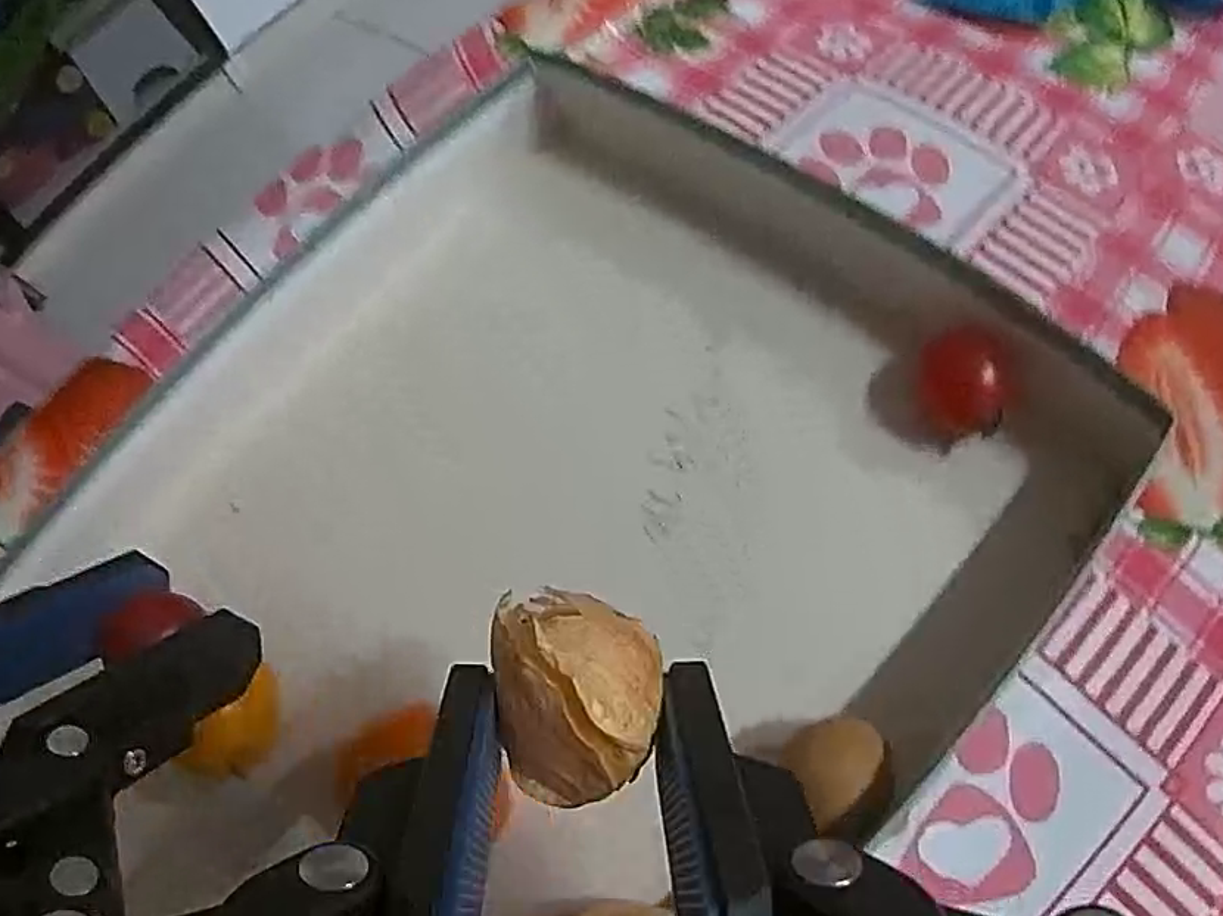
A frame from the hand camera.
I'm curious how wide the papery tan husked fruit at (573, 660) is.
2.1cm
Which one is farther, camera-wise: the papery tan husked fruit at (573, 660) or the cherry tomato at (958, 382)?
The cherry tomato
